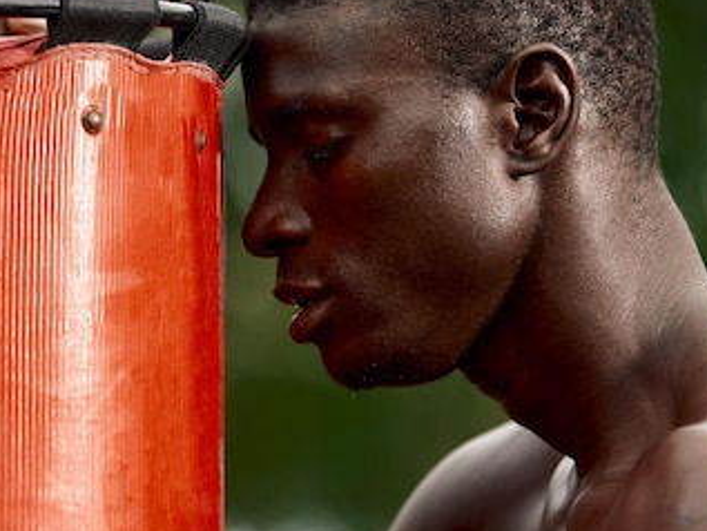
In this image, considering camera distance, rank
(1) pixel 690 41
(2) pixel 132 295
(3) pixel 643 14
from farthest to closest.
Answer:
(1) pixel 690 41, (3) pixel 643 14, (2) pixel 132 295

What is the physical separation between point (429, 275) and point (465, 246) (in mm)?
49

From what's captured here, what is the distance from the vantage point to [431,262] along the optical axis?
4039 mm

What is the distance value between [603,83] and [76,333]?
0.87m

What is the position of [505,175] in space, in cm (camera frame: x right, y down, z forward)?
(16, -9, 406)

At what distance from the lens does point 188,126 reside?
375cm

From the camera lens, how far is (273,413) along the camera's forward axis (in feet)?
40.4

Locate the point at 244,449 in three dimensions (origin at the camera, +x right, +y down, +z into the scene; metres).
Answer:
(-0.34, 0.58, 12.34)

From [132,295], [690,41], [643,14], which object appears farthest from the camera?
[690,41]

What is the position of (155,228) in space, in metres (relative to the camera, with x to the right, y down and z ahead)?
(-0.19, -0.03, 3.65)

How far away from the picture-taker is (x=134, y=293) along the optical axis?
3.60 m

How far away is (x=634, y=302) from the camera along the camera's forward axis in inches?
161

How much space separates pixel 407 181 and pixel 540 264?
190mm

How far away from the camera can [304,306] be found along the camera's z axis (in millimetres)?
4114

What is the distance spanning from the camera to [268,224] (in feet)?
13.2

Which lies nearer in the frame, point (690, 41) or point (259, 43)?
point (259, 43)

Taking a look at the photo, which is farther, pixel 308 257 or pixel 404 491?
pixel 404 491

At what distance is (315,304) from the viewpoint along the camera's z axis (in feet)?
13.4

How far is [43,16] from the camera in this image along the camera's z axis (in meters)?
3.52

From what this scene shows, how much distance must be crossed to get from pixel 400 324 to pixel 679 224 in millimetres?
343

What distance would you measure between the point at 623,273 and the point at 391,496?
26.7ft

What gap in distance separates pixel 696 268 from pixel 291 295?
43cm

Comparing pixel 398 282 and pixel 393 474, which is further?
pixel 393 474
